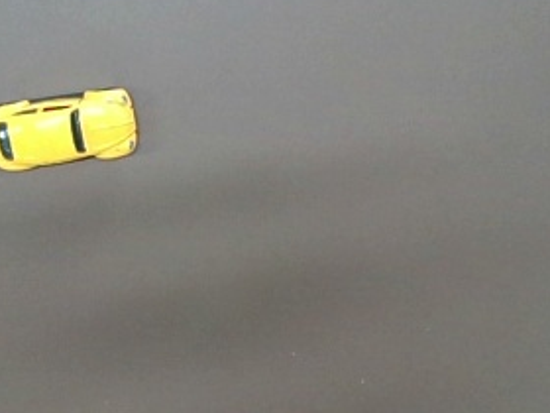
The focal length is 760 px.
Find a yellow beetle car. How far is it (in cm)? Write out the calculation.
Pixel: (55, 130)
Edge pixels: (52, 99), (61, 164)
Size in the image = √((61 − 52)² + (164 − 99)²) = 66 px
Physical size ≈ 4.4 cm
Depth = focal length × physical size / size in the image = 760 × 4.4 / 66 = 50.7 cm
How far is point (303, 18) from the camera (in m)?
0.525
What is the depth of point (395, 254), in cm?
57.6
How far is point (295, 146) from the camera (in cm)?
55.0
